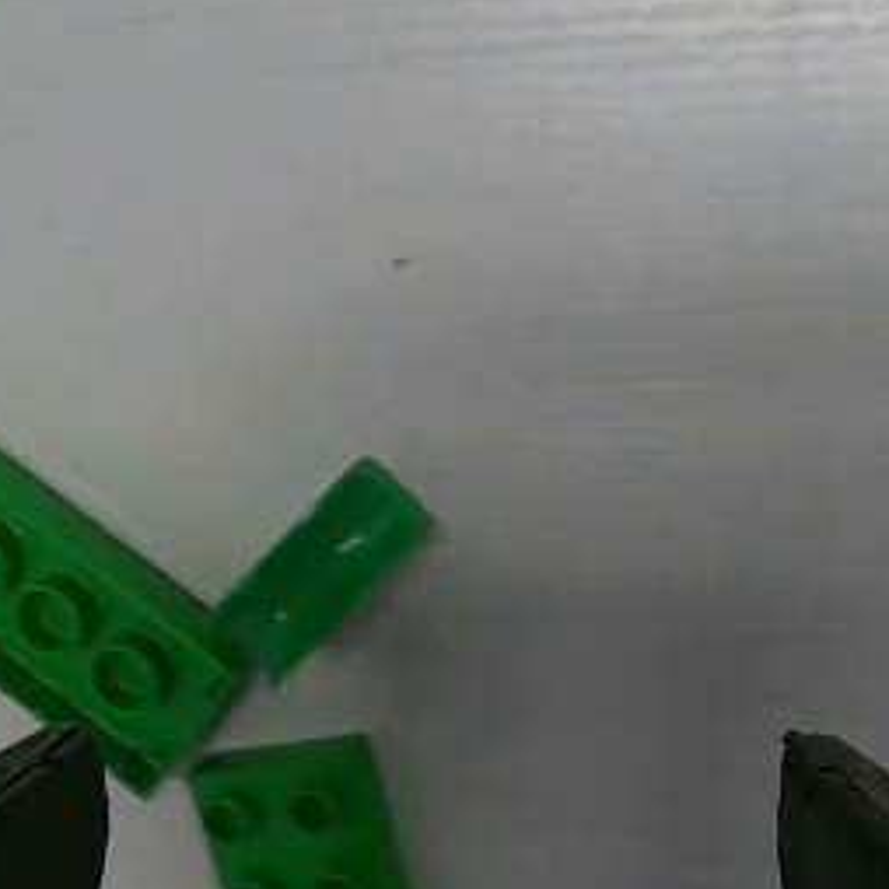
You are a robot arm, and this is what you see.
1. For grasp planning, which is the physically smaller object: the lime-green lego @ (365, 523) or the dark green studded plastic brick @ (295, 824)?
The lime-green lego
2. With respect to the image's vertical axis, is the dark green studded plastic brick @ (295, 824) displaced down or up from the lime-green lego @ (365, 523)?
Down
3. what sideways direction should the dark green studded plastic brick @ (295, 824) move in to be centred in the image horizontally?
Right
